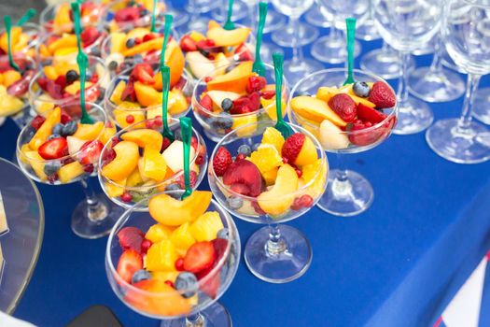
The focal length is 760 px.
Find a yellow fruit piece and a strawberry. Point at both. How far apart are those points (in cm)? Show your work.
Yellow fruit piece: pixel (179, 207), depth ≈ 57.9 cm
Strawberry: pixel (129, 264), depth ≈ 55.3 cm
Difference in the image plane ≈ 5.2 cm
Depth difference = 57.9 - 55.3 = 2.6 cm
Straight-line distance = sqrt(difference in the image plane^2 + depth difference^2) = sqrt(5.2^2 + 2.6^2) = 5.8 cm
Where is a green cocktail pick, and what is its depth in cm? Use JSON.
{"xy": [279, 95], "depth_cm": 65.7}
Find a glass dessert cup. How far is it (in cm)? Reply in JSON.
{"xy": [270, 193], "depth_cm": 58.3}
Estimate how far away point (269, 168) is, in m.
0.609
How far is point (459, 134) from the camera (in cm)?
76.5
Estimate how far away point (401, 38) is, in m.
0.746
